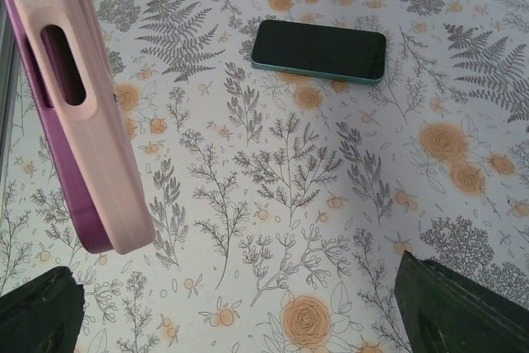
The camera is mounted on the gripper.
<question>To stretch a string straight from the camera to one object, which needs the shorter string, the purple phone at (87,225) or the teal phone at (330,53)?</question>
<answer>The purple phone</answer>
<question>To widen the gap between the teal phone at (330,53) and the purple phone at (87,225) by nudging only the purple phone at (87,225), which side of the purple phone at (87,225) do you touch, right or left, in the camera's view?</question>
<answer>Right</answer>
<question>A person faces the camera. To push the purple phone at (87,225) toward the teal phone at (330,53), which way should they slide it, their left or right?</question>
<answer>Left</answer>
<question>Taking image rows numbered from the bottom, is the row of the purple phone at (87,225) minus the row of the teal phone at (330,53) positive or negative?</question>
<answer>Negative</answer>
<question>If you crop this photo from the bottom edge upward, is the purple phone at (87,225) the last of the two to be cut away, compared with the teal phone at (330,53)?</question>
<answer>No</answer>
